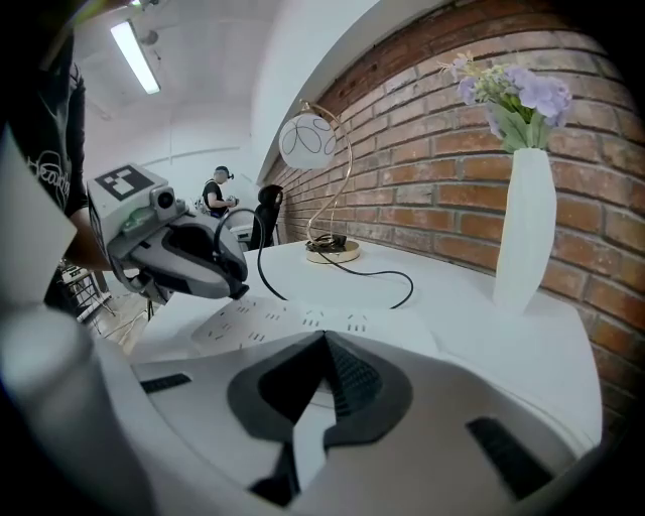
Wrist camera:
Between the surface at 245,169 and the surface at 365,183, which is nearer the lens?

The surface at 365,183

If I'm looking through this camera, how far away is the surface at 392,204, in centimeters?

~42.1 centimetres

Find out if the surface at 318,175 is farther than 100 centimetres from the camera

No

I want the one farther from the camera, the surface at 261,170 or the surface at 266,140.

The surface at 261,170

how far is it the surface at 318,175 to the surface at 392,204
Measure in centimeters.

~49.9 centimetres

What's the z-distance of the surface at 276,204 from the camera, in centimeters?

~121.4 centimetres

